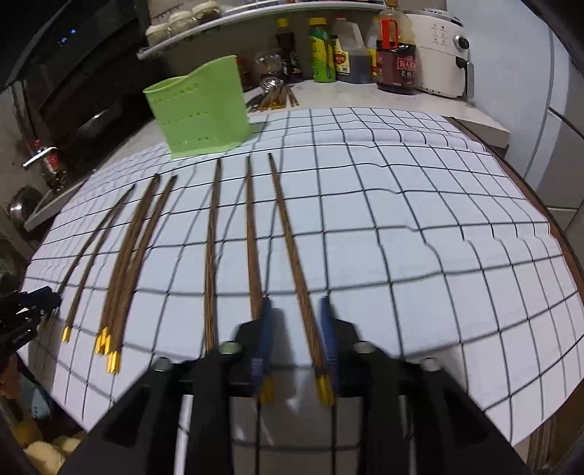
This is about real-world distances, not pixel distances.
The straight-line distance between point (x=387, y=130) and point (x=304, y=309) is 0.267 m.
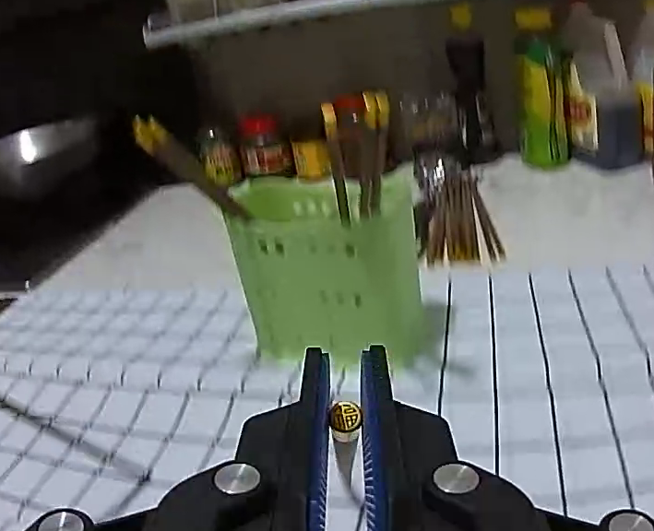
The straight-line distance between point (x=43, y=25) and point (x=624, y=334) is 1.066 m.
